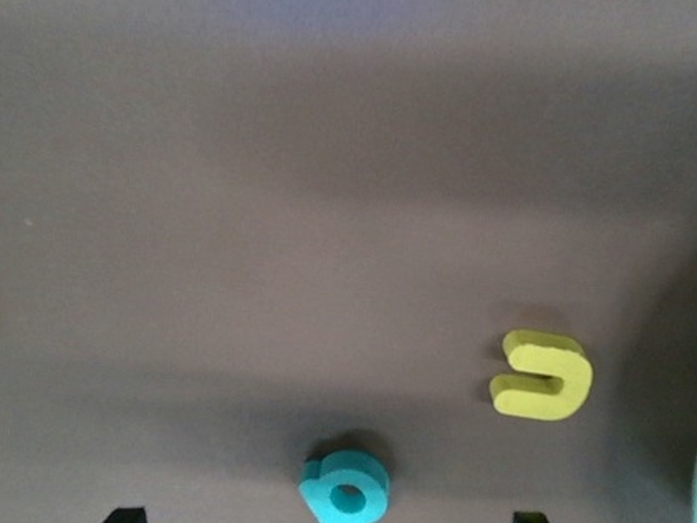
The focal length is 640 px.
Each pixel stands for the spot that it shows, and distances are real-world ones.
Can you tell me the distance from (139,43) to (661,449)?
176mm

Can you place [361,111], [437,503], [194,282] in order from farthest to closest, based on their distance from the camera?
1. [437,503]
2. [194,282]
3. [361,111]

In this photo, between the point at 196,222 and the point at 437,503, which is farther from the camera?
the point at 437,503

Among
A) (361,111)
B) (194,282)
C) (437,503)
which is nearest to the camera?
(361,111)

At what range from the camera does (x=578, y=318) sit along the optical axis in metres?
0.166

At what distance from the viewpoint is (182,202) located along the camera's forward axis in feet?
0.536

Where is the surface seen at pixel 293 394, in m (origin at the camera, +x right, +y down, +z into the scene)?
(-0.016, 0.038, 0.184)

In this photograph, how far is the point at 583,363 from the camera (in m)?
0.164

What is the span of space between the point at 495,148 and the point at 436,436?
0.282ft

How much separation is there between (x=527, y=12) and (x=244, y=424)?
134 mm

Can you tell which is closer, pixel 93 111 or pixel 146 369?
pixel 93 111

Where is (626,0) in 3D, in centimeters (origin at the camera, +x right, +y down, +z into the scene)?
(5.9, -5.6, 13.6)

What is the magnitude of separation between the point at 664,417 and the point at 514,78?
0.345 feet

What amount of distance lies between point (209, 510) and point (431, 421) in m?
0.080

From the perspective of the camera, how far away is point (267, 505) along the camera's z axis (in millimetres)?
202

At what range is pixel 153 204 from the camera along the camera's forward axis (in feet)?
0.539

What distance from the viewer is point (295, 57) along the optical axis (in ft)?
0.483

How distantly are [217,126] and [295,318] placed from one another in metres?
0.054

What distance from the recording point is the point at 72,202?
16.6 cm

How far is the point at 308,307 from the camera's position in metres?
0.172

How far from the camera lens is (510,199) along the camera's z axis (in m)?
0.155

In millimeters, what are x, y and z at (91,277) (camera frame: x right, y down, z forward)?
(-68, 4, 174)

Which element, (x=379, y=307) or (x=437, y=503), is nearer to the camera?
(x=379, y=307)
